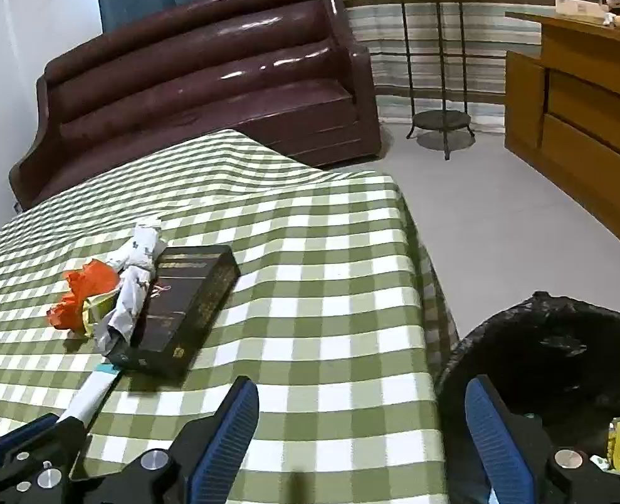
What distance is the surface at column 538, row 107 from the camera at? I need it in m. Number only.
1.26
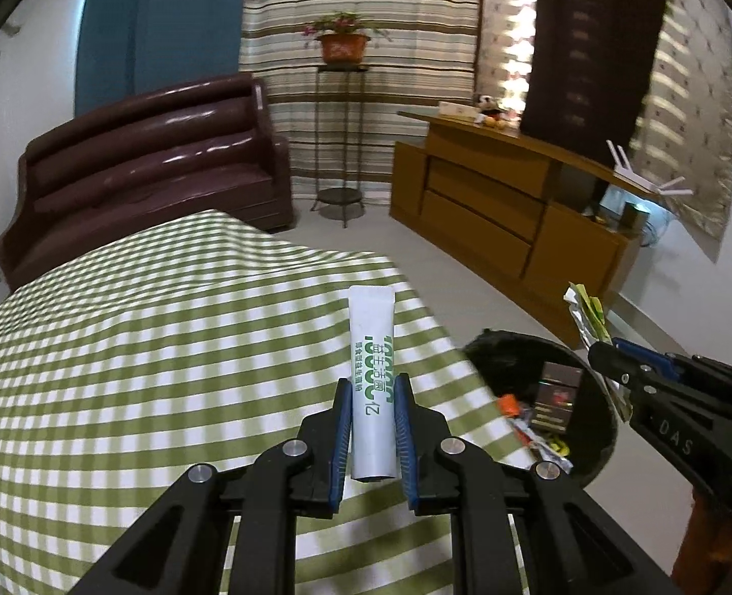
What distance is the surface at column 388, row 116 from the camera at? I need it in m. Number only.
1.73
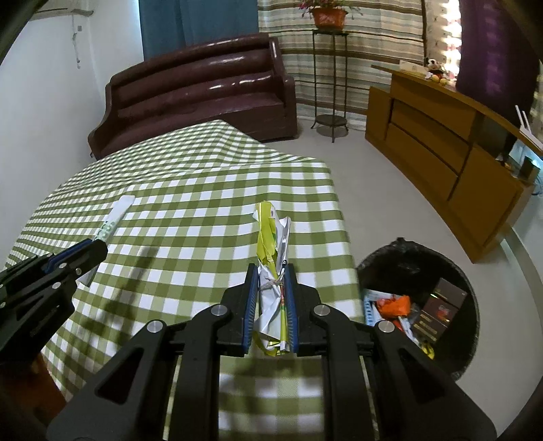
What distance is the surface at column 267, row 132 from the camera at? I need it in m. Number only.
1.59
